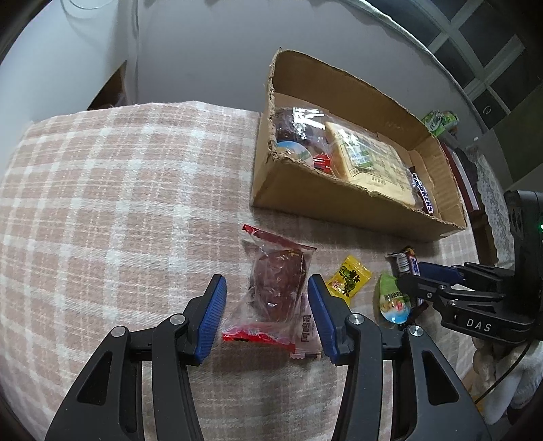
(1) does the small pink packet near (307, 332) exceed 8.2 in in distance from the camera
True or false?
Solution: false
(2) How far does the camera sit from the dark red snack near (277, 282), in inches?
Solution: 4.6 in
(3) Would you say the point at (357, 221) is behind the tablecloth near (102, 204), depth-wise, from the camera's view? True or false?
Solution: true
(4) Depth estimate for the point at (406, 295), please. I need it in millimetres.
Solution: 154 mm
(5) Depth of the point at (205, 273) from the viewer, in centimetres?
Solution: 13.2 cm
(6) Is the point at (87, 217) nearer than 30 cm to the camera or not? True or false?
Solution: true
